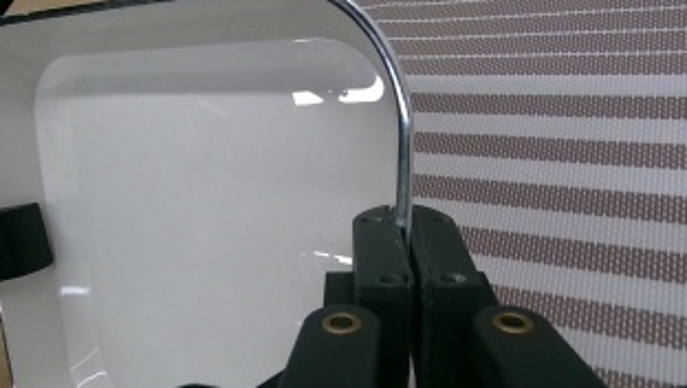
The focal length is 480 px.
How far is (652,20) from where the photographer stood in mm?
211

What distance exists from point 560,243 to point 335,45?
11.7 cm

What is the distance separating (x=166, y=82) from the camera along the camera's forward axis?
0.529ft

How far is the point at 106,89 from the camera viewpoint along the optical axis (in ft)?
0.558

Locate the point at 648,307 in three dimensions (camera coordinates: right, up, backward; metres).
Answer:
(0.106, -0.039, -0.159)

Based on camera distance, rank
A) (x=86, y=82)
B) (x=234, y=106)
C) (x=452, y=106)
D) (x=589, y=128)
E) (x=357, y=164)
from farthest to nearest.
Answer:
1. (x=452, y=106)
2. (x=589, y=128)
3. (x=86, y=82)
4. (x=234, y=106)
5. (x=357, y=164)

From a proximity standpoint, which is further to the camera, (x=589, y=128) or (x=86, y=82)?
(x=589, y=128)

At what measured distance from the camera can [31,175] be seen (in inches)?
6.98

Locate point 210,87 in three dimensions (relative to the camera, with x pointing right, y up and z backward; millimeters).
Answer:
(-41, 33, -151)

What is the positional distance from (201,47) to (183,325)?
0.091 m

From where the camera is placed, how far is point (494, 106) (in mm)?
221

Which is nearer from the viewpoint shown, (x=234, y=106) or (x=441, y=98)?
(x=234, y=106)

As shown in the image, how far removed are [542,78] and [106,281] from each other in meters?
0.201

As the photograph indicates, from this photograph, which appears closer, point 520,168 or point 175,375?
point 175,375

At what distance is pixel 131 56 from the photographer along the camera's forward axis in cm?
16.5

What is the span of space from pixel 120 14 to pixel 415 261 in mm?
113

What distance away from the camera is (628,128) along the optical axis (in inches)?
7.56

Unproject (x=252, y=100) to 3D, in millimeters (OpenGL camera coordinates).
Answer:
(-26, 27, -142)

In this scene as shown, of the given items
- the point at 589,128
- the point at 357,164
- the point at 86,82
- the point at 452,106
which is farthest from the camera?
the point at 452,106

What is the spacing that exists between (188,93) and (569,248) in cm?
14.7

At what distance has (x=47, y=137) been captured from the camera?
179 mm

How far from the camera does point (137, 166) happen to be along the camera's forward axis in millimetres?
168
